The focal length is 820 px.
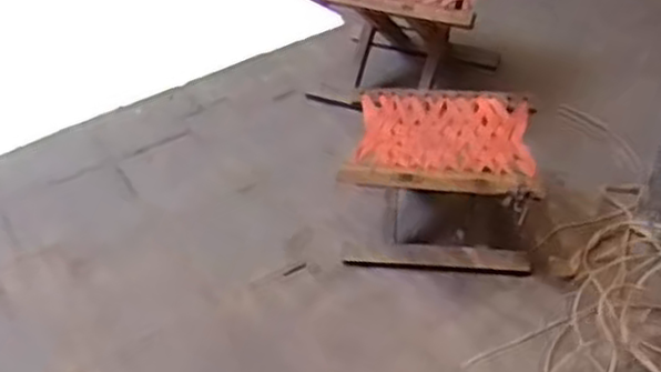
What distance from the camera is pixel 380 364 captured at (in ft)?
3.706

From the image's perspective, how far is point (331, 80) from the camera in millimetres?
1668

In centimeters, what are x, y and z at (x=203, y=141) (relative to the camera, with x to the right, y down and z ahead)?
(-24.4, -8.5, 157.6)

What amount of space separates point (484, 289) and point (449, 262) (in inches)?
2.73

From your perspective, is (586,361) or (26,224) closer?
(586,361)

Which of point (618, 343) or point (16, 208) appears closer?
point (618, 343)

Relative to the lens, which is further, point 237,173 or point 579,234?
point 237,173

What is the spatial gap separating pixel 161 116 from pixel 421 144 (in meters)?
0.637

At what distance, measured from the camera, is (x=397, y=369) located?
3.684 feet

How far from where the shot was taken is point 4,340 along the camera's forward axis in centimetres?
114.3

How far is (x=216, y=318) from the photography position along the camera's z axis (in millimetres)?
1175

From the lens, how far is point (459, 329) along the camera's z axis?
3.868 ft

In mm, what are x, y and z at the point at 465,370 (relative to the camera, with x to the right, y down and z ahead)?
(184, 252, 1114)

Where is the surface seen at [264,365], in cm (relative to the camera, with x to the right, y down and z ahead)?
(-9.0, 24.6, 111.7)

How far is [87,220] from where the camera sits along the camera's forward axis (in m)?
1.372

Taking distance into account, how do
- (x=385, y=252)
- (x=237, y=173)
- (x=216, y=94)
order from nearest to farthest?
(x=385, y=252) < (x=237, y=173) < (x=216, y=94)

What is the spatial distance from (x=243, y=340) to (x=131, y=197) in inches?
16.20

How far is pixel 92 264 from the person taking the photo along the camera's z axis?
1.273 metres

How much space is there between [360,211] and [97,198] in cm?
46.1

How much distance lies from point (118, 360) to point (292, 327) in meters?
0.244

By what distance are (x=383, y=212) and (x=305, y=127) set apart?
0.370 metres

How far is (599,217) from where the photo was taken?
1372mm

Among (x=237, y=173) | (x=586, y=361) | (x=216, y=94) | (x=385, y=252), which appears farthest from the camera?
(x=216, y=94)
